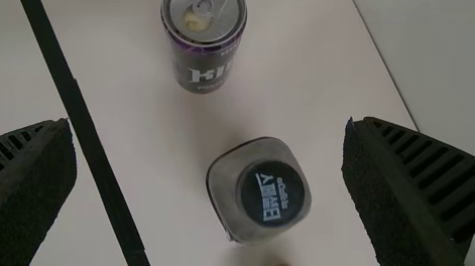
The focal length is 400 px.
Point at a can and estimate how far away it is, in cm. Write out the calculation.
Position in the image: (204, 3)
Opposite edges: (170, 38), (245, 21)
Span in the image = sqrt((245 - 170)**2 + (38 - 21)**2) = 77 px
True span ~ 5.0 cm
Distance = focal length * true span / span in the image = 400 * 5.0 / 77 = 26.0 cm
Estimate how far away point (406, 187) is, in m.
0.082
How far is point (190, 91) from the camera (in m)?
0.390
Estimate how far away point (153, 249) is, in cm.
37.2
